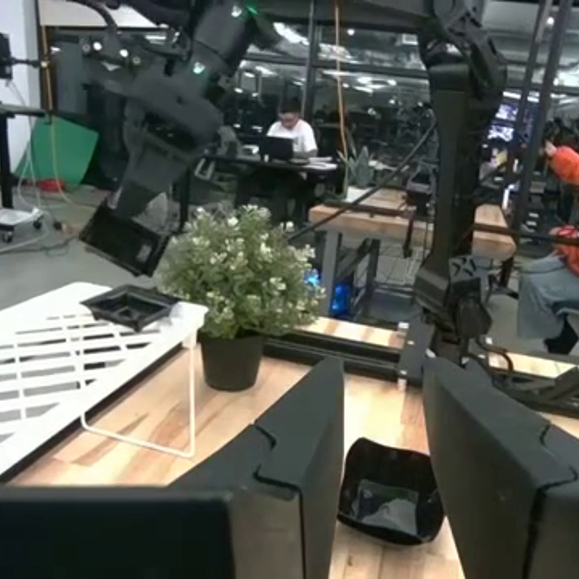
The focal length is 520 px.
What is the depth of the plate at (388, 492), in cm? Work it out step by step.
True span ≈ 7.7 cm
Opposite edges: (381, 540), (404, 449)
Span in the image = √((404 - 381)² + (540 - 449)²) = 94 px
Distance from the camera = focal length · true span / span in the image = 520 · 7.7 / 94 = 42.6 cm
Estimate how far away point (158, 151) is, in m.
0.402
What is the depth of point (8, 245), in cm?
337.0
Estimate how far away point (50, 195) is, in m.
4.265
